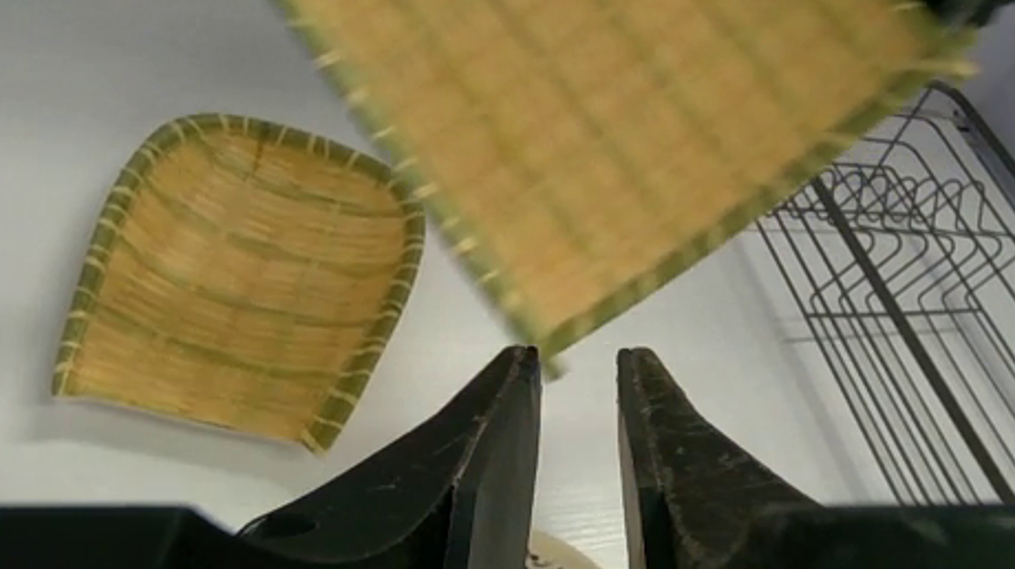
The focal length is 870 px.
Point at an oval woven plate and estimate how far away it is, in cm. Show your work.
Position in the image: (228, 278)
Edge pixels: (92, 240), (398, 317)
Size in the image = √((398 − 92)² + (317 − 240)²) = 316 px
Physical size ≈ 15.5 cm
Distance = focal length × physical size / size in the image = 870 × 15.5 / 316 = 42.7 cm
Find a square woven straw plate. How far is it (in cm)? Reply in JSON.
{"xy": [603, 58], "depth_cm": 32.8}
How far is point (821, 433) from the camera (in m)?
0.593
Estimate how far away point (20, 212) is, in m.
0.453
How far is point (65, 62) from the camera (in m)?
0.529
